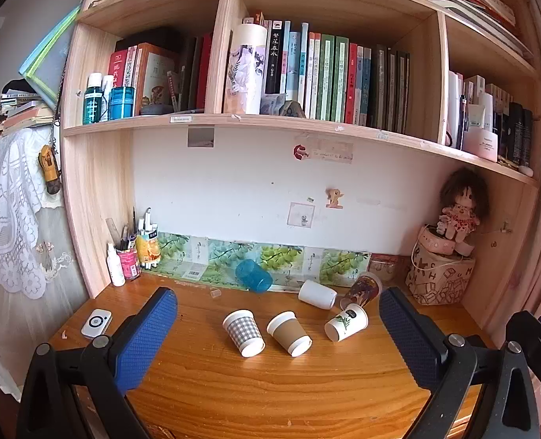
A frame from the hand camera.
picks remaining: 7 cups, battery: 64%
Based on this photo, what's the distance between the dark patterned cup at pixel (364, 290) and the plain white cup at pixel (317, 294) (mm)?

133

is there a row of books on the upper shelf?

Yes, there is.

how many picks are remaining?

There are 7 cups left to pick.

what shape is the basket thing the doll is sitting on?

It's roughly cylindrical, like a short round drum.

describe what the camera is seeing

A wooden desk with several cups lying on their sides, a bookshelf above, a doll on a basket at the right, and gripper fingers at the lower edges.

